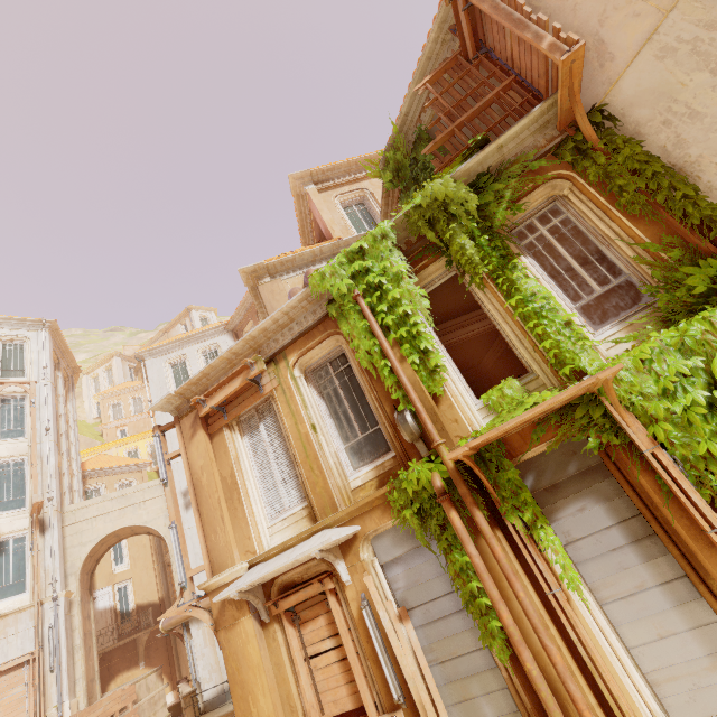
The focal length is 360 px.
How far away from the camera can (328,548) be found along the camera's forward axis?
654 centimetres

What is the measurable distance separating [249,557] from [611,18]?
12.0m

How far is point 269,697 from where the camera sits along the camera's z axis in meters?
6.47

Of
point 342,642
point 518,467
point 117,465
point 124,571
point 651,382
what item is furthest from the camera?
point 117,465

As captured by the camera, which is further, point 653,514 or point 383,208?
point 383,208

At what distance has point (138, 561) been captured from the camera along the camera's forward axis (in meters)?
27.4

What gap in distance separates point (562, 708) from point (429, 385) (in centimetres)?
473

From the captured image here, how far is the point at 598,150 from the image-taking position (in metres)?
6.18

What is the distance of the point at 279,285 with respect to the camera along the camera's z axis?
12.1m

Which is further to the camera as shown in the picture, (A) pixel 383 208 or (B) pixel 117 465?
(B) pixel 117 465

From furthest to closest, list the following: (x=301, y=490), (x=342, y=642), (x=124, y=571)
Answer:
(x=124, y=571)
(x=301, y=490)
(x=342, y=642)

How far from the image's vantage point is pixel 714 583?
15.0 ft

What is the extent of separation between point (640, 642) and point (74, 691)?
21926 millimetres

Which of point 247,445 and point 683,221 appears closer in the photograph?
point 683,221

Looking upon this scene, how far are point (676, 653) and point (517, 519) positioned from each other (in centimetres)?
239

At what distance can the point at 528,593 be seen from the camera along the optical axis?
5156 mm

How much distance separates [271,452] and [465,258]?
6018 millimetres

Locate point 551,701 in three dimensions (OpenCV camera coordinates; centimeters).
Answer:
(238, 423, 442)

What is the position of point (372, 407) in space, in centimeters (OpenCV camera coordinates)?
(29, 102, 751)

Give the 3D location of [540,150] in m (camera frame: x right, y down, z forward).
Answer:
(3.40, -3.88, 6.70)

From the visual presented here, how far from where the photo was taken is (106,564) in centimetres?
2611

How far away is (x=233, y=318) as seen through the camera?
25047mm

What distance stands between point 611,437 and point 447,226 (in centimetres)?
457
